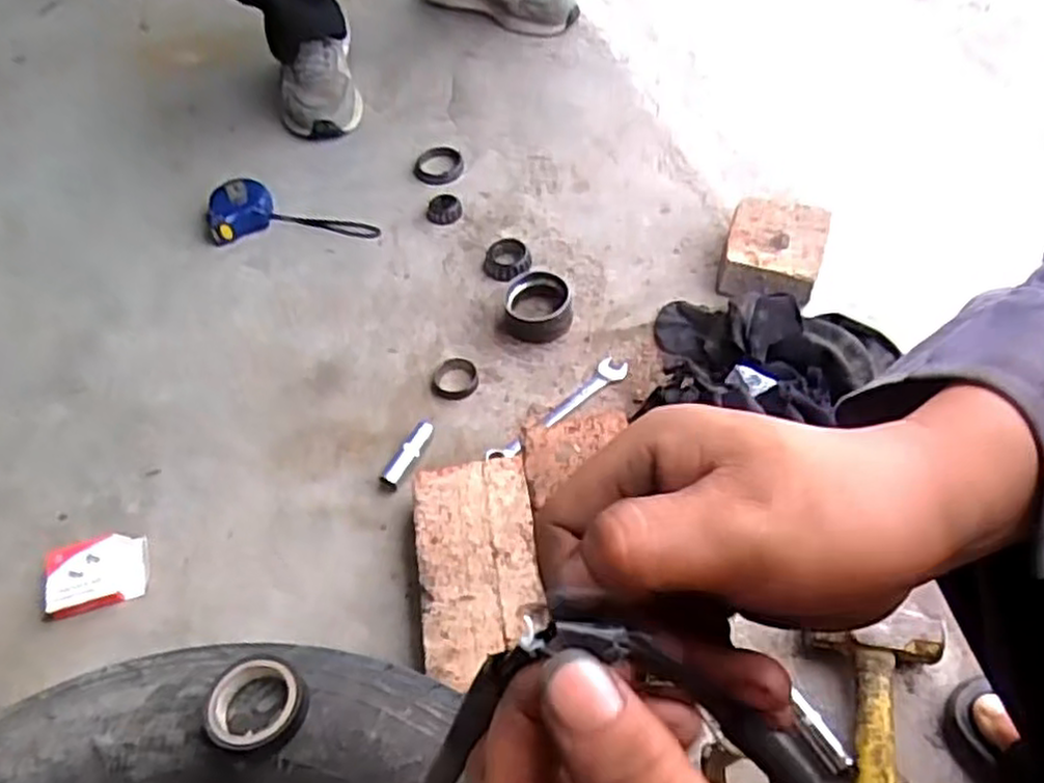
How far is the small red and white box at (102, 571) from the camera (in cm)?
74.6
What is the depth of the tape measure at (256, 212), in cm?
99.8
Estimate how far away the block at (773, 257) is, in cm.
89.4
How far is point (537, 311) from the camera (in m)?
0.876
